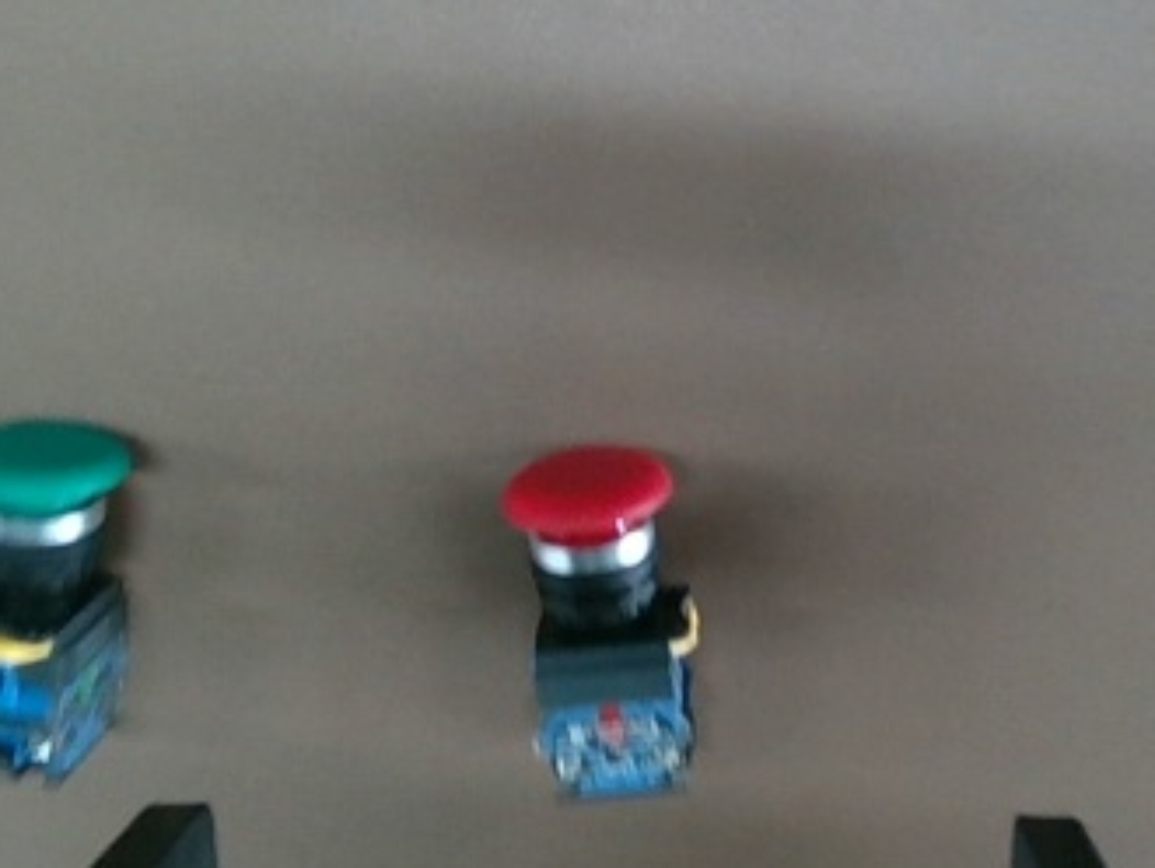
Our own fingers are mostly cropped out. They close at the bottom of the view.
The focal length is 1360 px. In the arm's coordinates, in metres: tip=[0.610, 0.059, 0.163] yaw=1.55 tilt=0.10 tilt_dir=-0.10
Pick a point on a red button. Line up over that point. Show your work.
Red button: pixel (593, 491)
Spot straight below the gripper: (666, 477)
Gap right in the picture ≈ -0.016 m
Gap up in the picture ≈ -0.001 m
Picture right, in the arm's axes = (cos(yaw), sin(yaw)) = (cos(1.55), sin(1.55)) = (0.021, 1.000)
Picture up, in the arm's axes = (-sin(yaw), cos(yaw)) = (-1.000, 0.021)
Move = gap right × picture right + gap up × picture up = -0.016 × (0.021, 1.000) + (-0.001) × (-1.000, 0.021) = (0.001, -0.016) m
Target = tip + move = (0.610, 0.059) + (0.001, -0.016) = (0.611, 0.043) m
Distance to move = √(0.001² + (-0.016)²) = 0.016 m
Lined up to begin with (within 0.02 m)? 0.016 < 0.02, so yes
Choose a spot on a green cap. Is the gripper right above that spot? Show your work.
Green cap: pixel (33, 470)
Spot straight below the gripper: (666, 477)
Gap right in the picture ≈ -0.137 m
Gap up in the picture ≈ 0.007 m
Picture right, in the arm's axes = (cos(yaw), sin(yaw)) = (cos(1.55), sin(1.55)) = (0.021, 1.000)
Picture up, in the arm's axes = (-sin(yaw), cos(yaw)) = (-1.000, 0.021)
Move = gap right × picture right + gap up × picture up = -0.137 × (0.021, 1.000) + 0.007 × (-1.000, 0.021) = (-0.010, -0.137) m
Target = tip + move = (0.610, 0.059) + (-0.010, -0.137) = (0.600, -0.078) m
Distance to move = √((-0.010)² + (-0.137)²) = 0.137 m
Lined up (within 0.02 m)? 0.137 ≥ 0.02, so no
